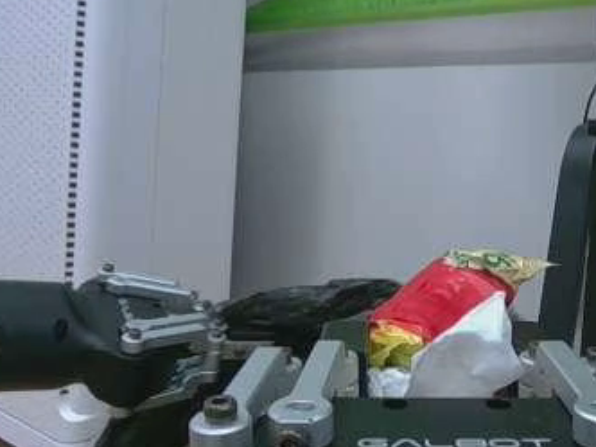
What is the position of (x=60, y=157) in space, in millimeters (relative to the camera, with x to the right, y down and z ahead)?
(-330, -95, 1034)

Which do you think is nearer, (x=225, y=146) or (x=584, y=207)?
(x=584, y=207)

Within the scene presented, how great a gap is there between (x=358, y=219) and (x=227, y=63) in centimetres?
39.3

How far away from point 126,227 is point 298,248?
476mm

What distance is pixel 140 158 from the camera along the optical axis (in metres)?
1.066

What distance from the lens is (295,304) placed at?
0.372 metres

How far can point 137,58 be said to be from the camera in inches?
40.84

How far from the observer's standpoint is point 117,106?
1.024 metres

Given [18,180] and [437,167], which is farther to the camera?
[437,167]

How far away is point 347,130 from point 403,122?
133mm

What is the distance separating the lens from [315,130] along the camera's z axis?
141.6cm

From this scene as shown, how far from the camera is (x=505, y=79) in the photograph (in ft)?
3.648

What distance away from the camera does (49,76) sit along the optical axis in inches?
41.29

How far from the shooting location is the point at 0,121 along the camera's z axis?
1149mm

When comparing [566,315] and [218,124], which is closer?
[566,315]

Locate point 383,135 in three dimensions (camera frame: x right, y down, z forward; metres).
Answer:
(0.159, -0.164, 1.297)

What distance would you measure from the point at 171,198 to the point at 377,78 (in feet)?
1.481
